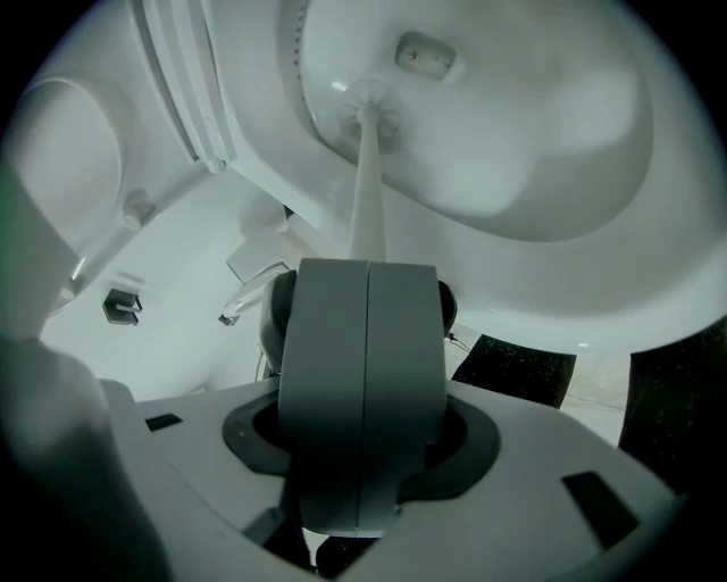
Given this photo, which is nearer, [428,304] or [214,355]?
[428,304]

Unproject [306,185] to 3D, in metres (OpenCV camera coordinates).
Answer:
(-0.063, -0.116, 0.170)

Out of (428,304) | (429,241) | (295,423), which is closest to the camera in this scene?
(295,423)

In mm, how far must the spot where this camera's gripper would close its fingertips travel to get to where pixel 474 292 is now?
109

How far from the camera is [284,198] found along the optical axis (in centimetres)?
19.8

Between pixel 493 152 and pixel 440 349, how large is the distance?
0.243 meters

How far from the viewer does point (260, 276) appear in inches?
33.24

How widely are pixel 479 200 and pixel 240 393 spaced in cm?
29.0

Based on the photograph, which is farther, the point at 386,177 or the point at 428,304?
the point at 386,177

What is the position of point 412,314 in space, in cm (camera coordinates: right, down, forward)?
(2.4, 1.1, 7.9)

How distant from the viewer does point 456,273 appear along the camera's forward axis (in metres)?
0.135

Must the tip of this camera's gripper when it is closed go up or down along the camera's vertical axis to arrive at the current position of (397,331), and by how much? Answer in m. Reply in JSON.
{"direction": "up", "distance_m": 0.035}

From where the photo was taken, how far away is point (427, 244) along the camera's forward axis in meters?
0.152

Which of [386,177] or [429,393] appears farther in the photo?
[386,177]

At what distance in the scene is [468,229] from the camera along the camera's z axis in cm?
15.5

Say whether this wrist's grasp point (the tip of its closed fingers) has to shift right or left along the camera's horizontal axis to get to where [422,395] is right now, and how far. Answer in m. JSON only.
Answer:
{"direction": "right", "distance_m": 0.032}

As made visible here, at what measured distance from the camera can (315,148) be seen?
0.183 metres

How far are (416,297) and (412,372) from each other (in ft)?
0.115

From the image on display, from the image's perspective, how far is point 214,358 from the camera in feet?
6.171

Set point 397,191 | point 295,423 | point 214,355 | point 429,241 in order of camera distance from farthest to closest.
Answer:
point 214,355 → point 397,191 → point 429,241 → point 295,423

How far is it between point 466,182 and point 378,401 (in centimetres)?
25.5

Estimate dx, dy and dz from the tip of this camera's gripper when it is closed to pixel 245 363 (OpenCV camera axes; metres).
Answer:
(-1.895, 1.144, 2.269)

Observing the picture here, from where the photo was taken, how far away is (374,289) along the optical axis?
83mm

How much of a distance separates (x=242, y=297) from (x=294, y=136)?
872 millimetres

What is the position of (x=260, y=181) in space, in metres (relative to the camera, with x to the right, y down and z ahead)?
(-0.147, -0.156, 0.203)

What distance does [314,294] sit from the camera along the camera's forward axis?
0.079 m

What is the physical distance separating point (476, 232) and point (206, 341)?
7.501ft
